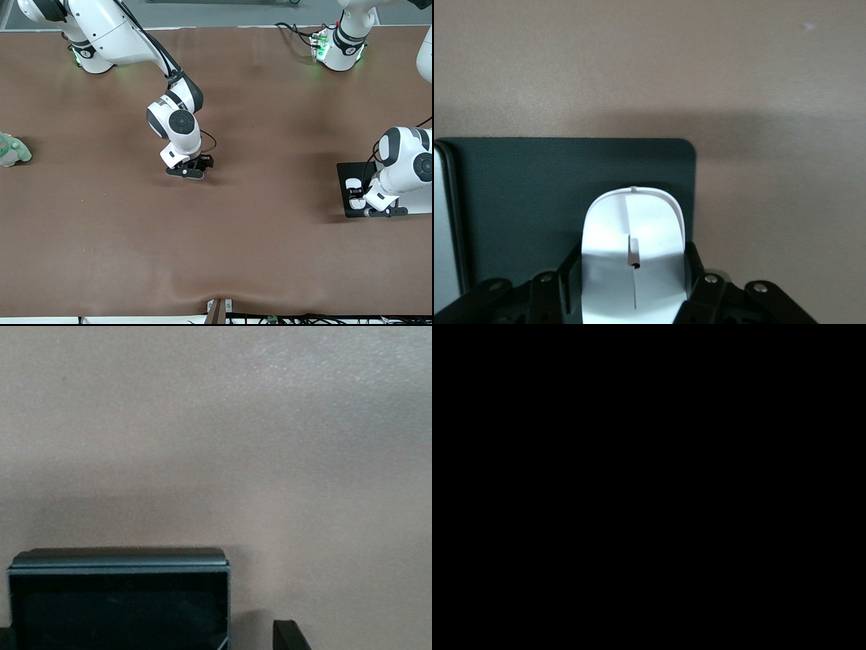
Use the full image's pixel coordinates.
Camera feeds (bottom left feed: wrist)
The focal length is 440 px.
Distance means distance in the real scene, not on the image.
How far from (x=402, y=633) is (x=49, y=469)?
0.139 metres

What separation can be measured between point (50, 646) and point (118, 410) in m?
0.080

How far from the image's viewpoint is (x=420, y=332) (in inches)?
5.94

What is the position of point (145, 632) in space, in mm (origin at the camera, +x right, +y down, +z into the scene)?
(-23, 46, 138)

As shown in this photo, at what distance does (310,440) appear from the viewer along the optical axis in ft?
0.499

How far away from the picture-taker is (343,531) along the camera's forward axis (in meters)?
0.158

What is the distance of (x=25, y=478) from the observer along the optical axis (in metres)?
0.143

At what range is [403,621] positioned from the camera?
165 mm

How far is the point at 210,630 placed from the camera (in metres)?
0.141

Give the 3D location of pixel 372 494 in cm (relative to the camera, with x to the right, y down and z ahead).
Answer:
(5.4, 0.2, 15.7)

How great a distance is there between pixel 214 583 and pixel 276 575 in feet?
0.094

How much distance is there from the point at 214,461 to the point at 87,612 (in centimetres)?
6.4

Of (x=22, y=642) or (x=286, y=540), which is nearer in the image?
(x=22, y=642)

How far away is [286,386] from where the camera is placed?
0.149 metres

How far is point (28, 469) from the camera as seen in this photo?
0.469 ft
